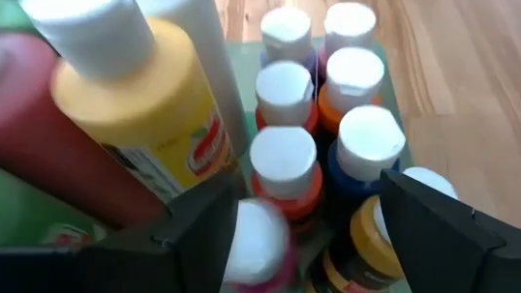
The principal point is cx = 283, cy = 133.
Using the camera's axis convention (x forward, y right, z down), give the vector in centimeters that goes from the gripper's fingertips to the pink bottle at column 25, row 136. [-0.5, -9.6, -1.8]
